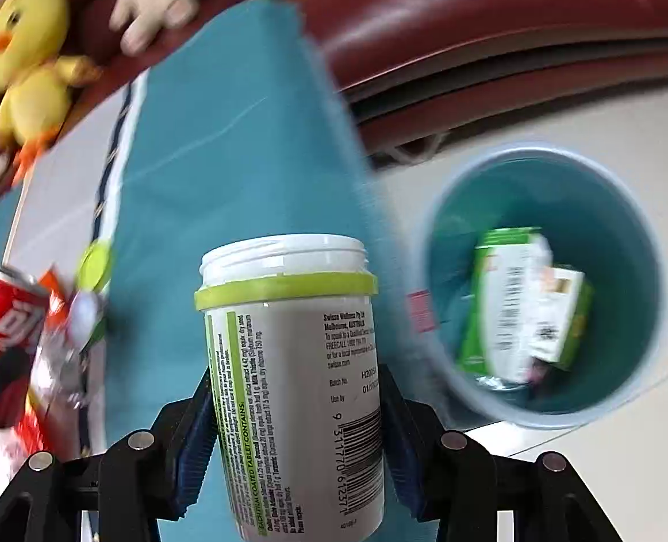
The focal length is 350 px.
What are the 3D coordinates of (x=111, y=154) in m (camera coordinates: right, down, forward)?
(-0.282, -0.156, 0.374)

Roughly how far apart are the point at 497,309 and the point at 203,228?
11.44 inches

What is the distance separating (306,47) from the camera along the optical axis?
1.139ft

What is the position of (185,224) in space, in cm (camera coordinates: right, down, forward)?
(-12.2, -4.0, 27.3)

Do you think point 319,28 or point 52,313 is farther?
point 319,28

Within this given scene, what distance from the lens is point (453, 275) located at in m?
0.379

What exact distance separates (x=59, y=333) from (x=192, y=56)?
38.2cm

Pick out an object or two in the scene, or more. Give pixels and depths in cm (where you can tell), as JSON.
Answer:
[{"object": "bin", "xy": [644, 238]}, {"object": "white pill bottle", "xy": [296, 393], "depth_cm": 8.1}]

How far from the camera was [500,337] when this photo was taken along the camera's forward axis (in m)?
0.327

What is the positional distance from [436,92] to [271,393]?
2.023ft

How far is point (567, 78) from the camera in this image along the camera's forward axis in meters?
0.533

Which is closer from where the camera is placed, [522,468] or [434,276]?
[522,468]

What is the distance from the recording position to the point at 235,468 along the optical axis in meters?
0.083

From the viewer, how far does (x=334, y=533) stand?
0.252 feet

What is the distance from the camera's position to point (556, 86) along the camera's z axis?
555 mm

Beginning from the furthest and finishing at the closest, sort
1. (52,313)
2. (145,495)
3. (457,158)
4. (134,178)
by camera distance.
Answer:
(457,158), (134,178), (52,313), (145,495)

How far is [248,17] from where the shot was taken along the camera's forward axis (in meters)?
0.346

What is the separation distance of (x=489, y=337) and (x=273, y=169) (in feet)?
0.863
